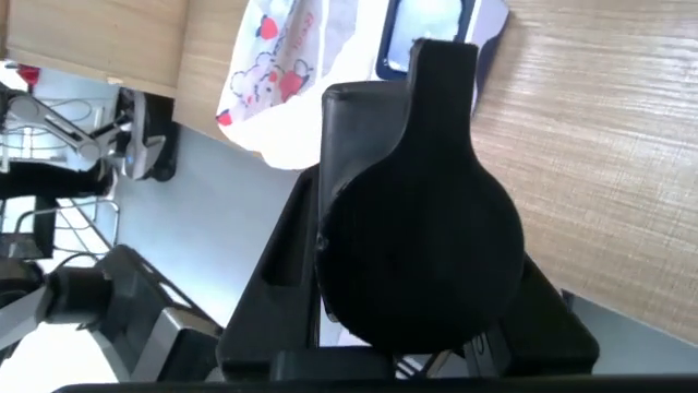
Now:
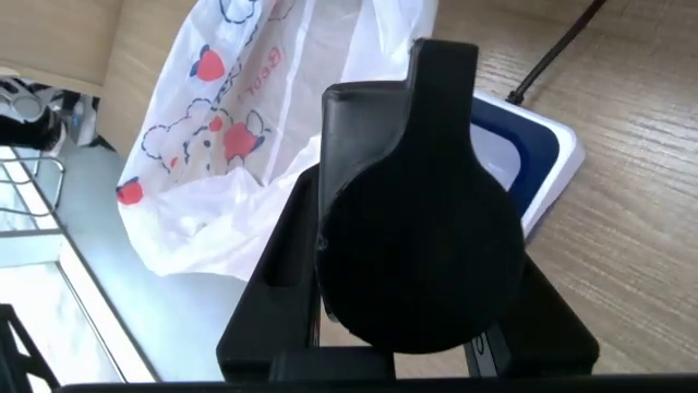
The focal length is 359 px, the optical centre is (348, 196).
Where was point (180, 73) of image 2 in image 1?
[249, 35]
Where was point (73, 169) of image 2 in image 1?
[127, 208]
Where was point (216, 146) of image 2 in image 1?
[274, 91]
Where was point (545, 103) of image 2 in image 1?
out of view
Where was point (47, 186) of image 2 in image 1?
[105, 228]
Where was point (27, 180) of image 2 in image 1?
[87, 226]
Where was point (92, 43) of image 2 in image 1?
[167, 55]
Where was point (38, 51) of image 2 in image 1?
[133, 65]
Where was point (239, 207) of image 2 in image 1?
[304, 94]
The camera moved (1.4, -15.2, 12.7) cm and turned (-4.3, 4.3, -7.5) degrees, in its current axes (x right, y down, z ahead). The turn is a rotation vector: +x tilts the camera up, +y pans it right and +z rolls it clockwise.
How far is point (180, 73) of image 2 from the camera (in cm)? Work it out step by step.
Same point in image 1: (249, 35)
Lens distortion: small
Without the rotation = (249, 35) rotated by (4.3, -4.3, 7.5) degrees = (240, -17)
Shift in y = -17 - 73 = -90 px
Pixels from centre = -17 - 196 = -213 px
Depth = (focal length * move down - pixels from centre * move ahead) / shift = (359 * (-15.2) - (-213) * 12.7) / (-90) = (-5456.8 - (-2705.1)) / (-90) = -2751.7 / (-90) = 30.6 cm
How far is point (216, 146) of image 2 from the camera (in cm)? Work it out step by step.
Same point in image 1: (274, 91)
Lens distortion: small
Without the rotation = (274, 91) rotated by (4.3, -4.3, 7.5) degrees = (260, 48)
Shift in y = 48 - 146 = -98 px
Pixels from centre = 48 - 196 = -148 px
Depth = (focal length * move down - pixels from centre * move ahead) / shift = (359 * (-15.2) - (-148) * 12.7) / (-98) = (-5456.8 - (-1879.6)) / (-98) = -3577.2 / (-98) = 36.5 cm
